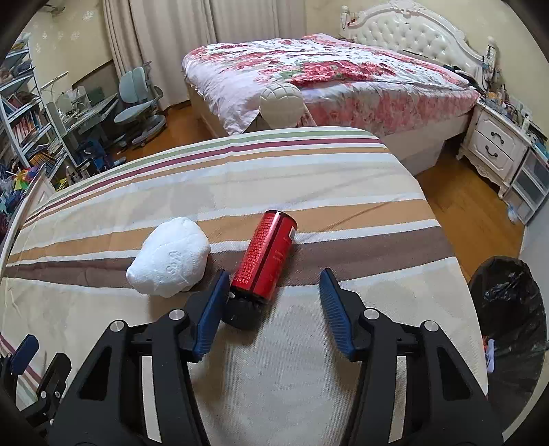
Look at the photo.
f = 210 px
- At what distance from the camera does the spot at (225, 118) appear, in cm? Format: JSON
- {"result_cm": 44.1}
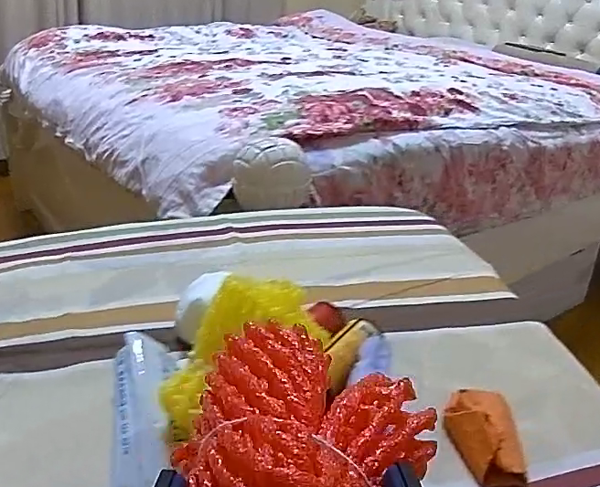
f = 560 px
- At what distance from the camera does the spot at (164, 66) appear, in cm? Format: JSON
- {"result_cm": 126.8}
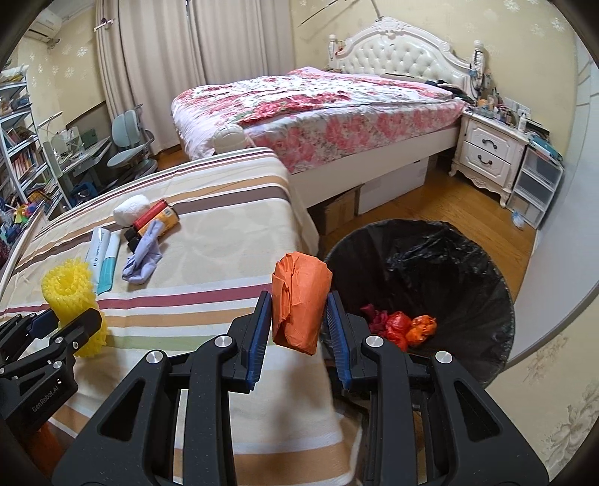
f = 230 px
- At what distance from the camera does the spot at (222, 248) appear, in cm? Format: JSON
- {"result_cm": 21.4}
